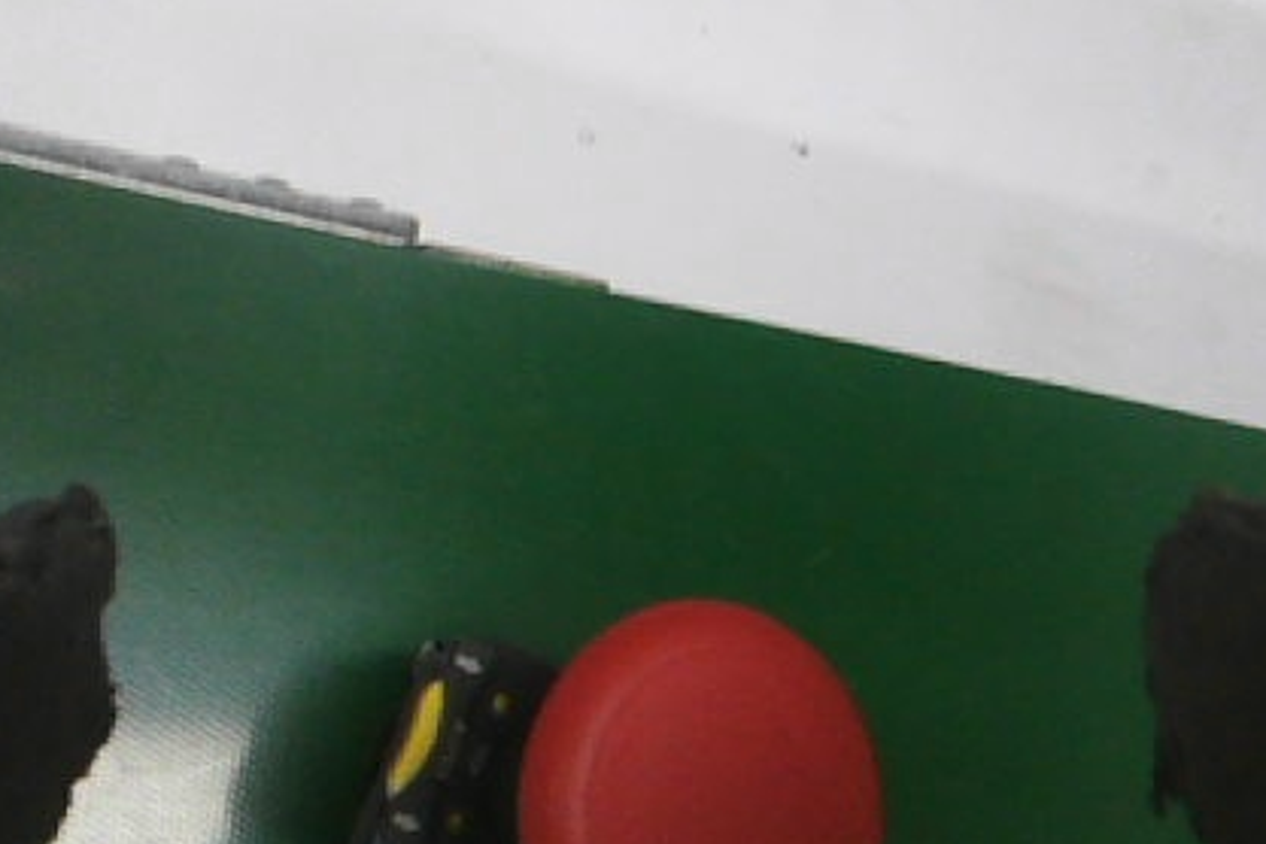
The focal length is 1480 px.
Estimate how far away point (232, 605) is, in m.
0.199
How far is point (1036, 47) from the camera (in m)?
0.388
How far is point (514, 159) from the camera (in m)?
0.312
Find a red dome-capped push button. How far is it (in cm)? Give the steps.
Pixel: (699, 772)
Endpoints: (520, 815), (881, 815)
Span in pixels = 881 - 520 = 361 px
Actual span: about 3.8 cm
Distance = focal length * actual span / span in pixels = 1480 * 3.8 / 361 = 15.6 cm
